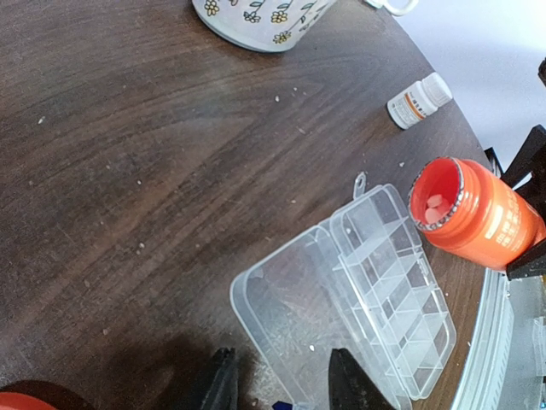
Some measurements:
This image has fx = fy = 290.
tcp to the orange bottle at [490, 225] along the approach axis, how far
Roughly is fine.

~5 centimeters.

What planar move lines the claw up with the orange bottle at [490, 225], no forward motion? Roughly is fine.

11 centimeters to the right, 3 centimeters up.

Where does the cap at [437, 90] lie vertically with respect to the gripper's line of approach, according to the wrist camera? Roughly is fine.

10 centimeters up.

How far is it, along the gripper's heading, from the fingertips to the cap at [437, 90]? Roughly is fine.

~17 centimeters.

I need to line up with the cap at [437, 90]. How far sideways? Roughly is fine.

13 centimeters to the right.

